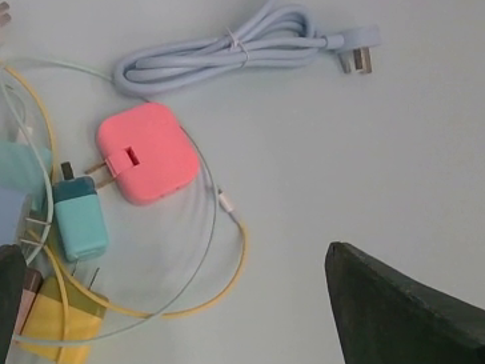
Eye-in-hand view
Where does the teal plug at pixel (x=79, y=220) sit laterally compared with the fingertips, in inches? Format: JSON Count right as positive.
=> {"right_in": -2.2}
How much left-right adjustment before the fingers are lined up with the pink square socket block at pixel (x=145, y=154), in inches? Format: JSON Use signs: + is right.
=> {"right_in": -0.8}
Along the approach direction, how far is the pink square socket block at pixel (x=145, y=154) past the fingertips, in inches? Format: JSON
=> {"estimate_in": 6.3}
